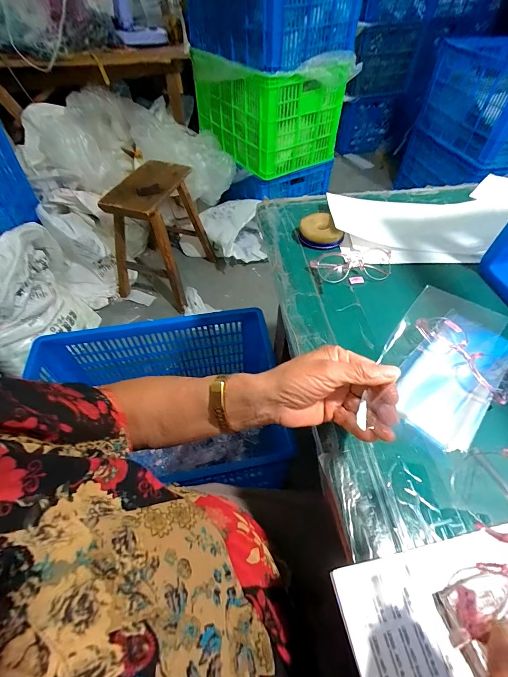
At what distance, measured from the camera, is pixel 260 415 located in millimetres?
306

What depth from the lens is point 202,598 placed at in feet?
0.783

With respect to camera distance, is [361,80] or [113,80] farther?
[361,80]

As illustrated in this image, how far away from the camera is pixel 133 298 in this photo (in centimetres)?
146.5

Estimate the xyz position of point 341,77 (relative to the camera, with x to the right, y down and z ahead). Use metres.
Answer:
(0.338, -1.011, 1.225)

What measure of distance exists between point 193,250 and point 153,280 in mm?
291

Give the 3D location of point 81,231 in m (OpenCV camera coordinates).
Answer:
(-0.696, -0.431, 1.277)

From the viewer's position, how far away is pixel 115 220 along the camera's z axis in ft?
4.436

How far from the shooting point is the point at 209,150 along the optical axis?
4.291ft

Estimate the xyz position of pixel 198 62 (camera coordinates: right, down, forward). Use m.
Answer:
(-0.245, -1.217, 1.397)

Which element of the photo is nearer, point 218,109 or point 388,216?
point 388,216

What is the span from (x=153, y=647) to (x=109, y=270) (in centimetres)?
145.7

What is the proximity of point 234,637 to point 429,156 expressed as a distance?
230.5 cm

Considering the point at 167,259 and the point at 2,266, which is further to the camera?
the point at 167,259

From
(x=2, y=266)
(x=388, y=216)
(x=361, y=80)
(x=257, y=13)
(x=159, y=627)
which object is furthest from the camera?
(x=361, y=80)

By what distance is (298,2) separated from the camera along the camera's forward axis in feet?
3.495

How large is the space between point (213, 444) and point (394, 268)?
2.651 feet

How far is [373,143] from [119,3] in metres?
1.748

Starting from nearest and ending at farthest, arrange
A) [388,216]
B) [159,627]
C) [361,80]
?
[159,627]
[388,216]
[361,80]

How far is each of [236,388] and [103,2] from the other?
1.885 m

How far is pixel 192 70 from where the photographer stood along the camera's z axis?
1.450m

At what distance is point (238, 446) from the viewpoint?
1059mm

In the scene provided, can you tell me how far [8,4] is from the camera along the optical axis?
46.42 inches
